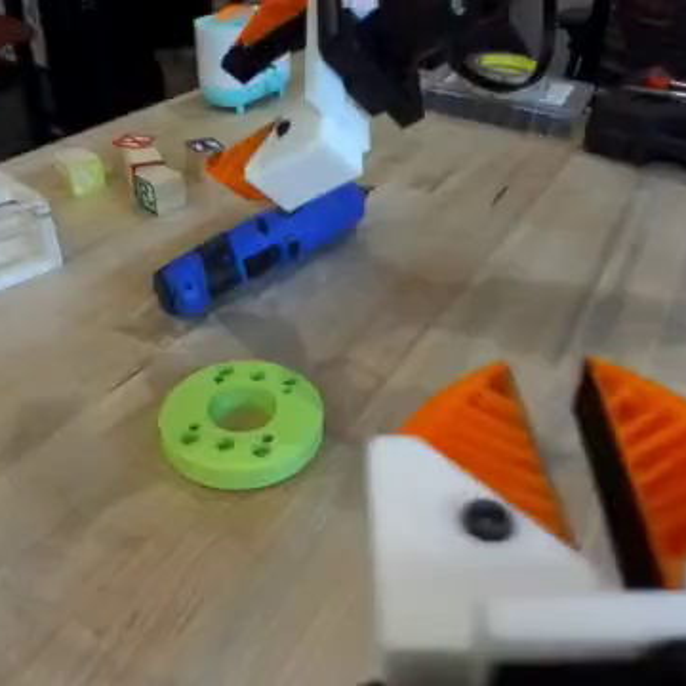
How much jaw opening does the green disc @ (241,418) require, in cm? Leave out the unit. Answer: 8.6
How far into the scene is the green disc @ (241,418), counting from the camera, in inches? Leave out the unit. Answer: 15.6
